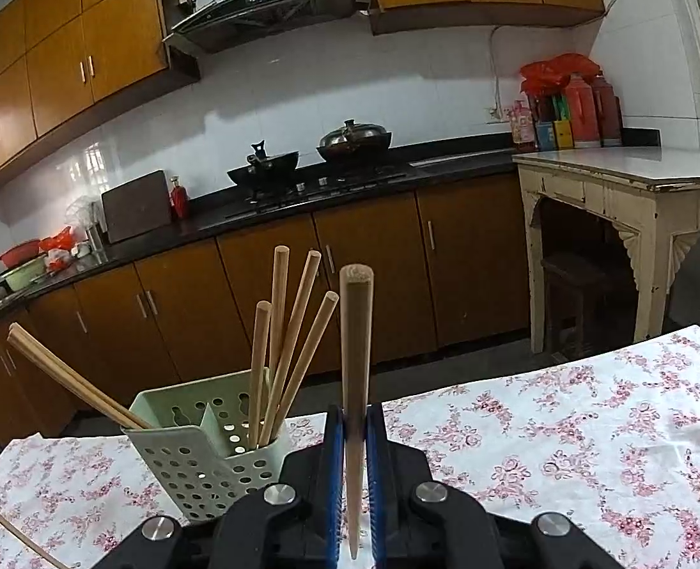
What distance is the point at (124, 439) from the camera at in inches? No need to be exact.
around 19 inches
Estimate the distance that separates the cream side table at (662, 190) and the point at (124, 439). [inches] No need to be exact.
around 41 inches
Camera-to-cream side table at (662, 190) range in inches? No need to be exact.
around 23 inches
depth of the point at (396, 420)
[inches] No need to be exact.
around 17 inches
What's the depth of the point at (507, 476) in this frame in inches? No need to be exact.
around 13 inches
